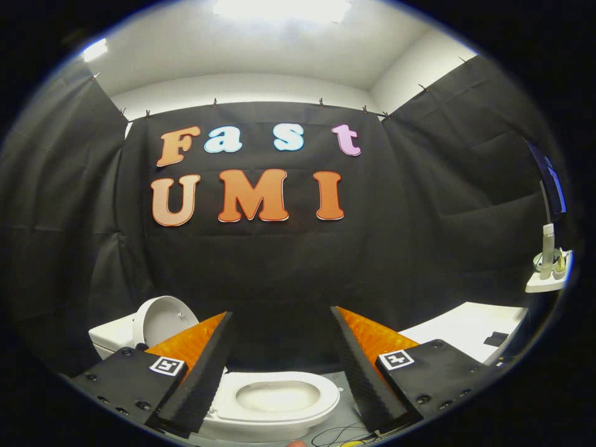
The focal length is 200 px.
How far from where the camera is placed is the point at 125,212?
928 millimetres

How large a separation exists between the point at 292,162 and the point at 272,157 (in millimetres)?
117

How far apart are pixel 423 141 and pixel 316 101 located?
2.955ft

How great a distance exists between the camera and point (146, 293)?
35.83 inches

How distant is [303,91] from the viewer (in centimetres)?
138.8

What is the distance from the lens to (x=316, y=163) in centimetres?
117.3

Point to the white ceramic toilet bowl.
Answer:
[274,403]

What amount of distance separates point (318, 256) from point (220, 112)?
4.196ft

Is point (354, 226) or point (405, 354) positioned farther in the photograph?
point (354, 226)

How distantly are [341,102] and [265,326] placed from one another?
1.972m

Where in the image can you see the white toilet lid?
[164, 320]

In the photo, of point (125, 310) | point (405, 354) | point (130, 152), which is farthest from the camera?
point (130, 152)

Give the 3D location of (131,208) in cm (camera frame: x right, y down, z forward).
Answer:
(-101.7, -12.3, 94.2)

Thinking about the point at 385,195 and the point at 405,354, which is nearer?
the point at 405,354

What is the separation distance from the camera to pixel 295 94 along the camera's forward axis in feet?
4.463

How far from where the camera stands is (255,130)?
3.800 ft

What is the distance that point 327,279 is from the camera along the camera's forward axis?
3.423ft

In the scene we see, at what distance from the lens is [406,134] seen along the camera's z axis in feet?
4.194

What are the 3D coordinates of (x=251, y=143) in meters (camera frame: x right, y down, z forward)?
(-0.276, -0.568, 1.134)
